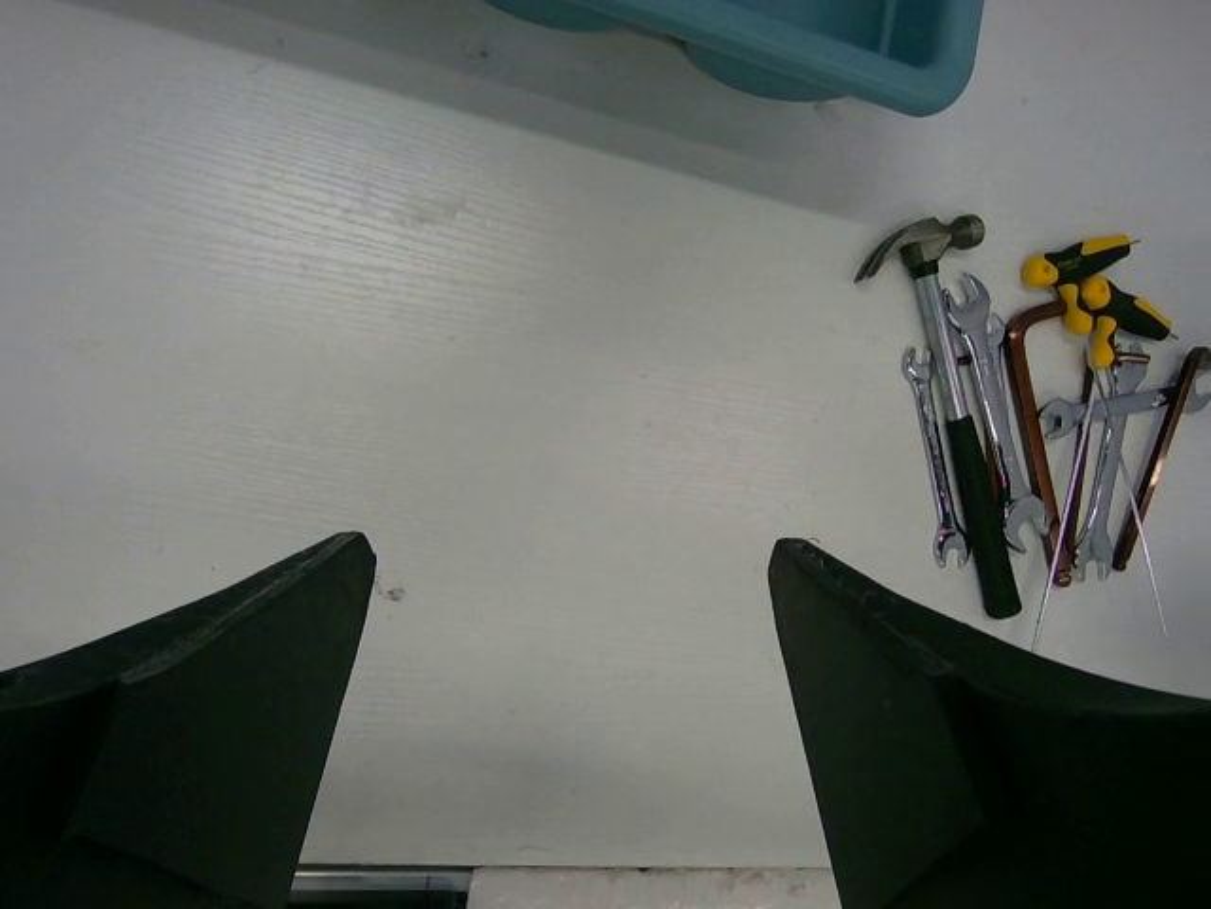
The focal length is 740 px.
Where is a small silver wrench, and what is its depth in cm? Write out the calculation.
Location: (1024, 506)
Endpoints: (963, 275), (1025, 523)
Span in the image = √((1025 - 963)² + (523 - 275)²) = 256 px
True span ≈ 15.6 cm
Depth = focal length × true span / span in the image = 740 × 15.6 / 256 = 45.1 cm
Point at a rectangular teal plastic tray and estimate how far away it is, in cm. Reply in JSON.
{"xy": [901, 55], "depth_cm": 35.2}
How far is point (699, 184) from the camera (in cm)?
39.8
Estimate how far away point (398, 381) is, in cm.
36.3
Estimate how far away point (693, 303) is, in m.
0.400
